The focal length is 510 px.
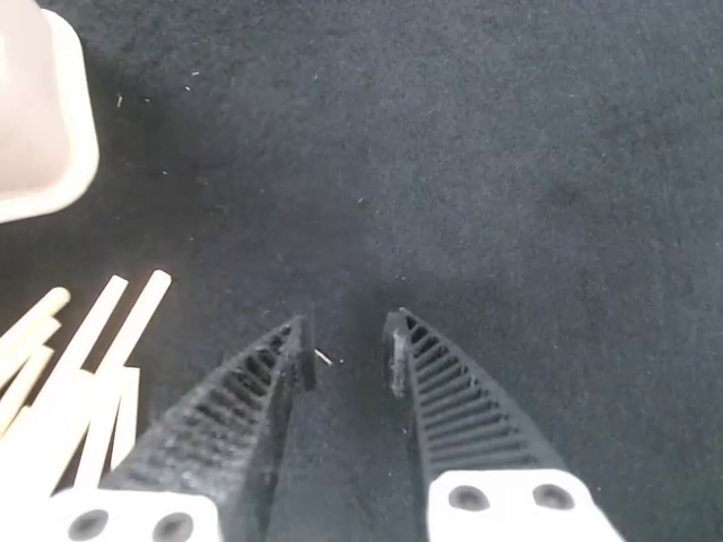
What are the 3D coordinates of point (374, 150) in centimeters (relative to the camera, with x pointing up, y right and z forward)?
(3.9, 0.0, 16.6)

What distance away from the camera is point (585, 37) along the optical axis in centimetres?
17.7

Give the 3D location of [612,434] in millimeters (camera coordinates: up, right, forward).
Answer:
(-48, 70, 150)

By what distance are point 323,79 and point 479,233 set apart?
73mm

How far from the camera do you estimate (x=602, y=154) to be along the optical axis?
0.168m

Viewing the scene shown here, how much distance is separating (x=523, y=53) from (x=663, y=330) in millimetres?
102

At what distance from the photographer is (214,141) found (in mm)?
165

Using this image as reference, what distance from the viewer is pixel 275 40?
0.570 feet

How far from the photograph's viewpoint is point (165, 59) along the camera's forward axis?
0.171 meters

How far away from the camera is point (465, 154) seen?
6.57 inches

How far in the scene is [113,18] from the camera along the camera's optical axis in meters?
0.173

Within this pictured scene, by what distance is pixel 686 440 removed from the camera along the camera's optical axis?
150 mm

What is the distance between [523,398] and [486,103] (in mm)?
96

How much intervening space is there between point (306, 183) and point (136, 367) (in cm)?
7.5

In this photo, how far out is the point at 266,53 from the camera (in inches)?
6.78

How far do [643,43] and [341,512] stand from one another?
7.19 inches

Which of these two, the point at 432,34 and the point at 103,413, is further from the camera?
the point at 432,34

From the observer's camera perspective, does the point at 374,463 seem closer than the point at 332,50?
Yes

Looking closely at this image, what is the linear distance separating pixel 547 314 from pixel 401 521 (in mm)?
74

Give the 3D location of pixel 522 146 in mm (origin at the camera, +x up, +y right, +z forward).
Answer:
(41, 49, 168)

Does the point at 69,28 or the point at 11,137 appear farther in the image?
the point at 69,28
